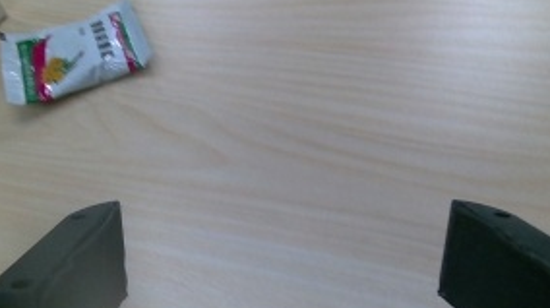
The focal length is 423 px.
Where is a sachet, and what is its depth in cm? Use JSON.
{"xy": [70, 53], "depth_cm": 23.8}
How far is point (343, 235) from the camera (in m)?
0.174
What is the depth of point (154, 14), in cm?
26.1
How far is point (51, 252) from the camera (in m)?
0.076
